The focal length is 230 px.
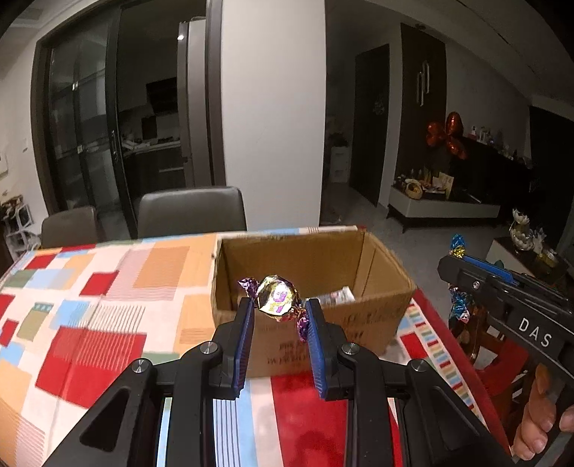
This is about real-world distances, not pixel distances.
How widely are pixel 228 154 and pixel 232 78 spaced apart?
0.457m

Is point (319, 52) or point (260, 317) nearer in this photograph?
point (260, 317)

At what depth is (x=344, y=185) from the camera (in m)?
3.565

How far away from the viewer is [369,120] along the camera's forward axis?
8.818 feet

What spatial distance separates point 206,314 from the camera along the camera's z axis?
0.390 metres

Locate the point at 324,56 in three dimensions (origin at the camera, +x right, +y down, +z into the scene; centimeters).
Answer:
(22.6, -103.8, 104.9)

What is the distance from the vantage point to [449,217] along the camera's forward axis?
2.211m

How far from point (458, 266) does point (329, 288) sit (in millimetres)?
293

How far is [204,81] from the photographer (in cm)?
109.4

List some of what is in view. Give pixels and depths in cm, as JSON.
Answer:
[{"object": "patchwork tablecloth", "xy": [94, 314], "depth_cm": 34.5}, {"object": "small white packet", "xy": [337, 295], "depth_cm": 38.6}, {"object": "open cardboard box", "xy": [389, 265], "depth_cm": 29.8}]

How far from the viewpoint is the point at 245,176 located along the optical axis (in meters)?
1.352

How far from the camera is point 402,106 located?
1.933m

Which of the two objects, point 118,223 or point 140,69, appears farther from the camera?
point 140,69

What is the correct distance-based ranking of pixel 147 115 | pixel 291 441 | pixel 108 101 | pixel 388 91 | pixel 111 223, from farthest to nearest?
pixel 147 115 → pixel 388 91 → pixel 111 223 → pixel 108 101 → pixel 291 441

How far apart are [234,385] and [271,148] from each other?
134.9 cm

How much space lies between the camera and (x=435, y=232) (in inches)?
88.50

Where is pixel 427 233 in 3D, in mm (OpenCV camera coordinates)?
(1550, -17, 2229)

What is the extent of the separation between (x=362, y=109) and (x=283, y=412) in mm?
3426
